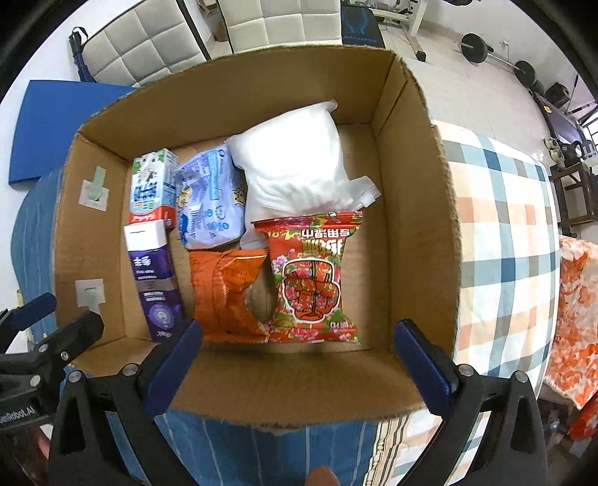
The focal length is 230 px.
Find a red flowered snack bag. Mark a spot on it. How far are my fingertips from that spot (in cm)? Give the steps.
Where the fingertips would meet: at (299, 315), depth ≈ 12.9 cm
Red flowered snack bag: at (314, 280), depth ≈ 19.0 cm
Ahead = object depth - fingertip depth = 19.0 - 12.9 = 6.1 cm
Right of the fingertips ≈ 1.2 cm
Down from the fingertips ≈ -1.2 cm
Straight-line distance = √(ahead² + right² + down²) = √(6.1² + 1.2² + (-1.2)²) = 6.3 cm
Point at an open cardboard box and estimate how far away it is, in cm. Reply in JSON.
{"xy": [415, 209], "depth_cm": 15.9}
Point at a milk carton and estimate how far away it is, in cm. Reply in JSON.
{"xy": [153, 186], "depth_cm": 20.0}
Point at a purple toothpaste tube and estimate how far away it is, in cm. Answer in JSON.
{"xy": [153, 280], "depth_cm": 20.2}
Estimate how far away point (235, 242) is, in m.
0.216
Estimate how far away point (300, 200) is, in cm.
18.9
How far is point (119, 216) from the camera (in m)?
0.226
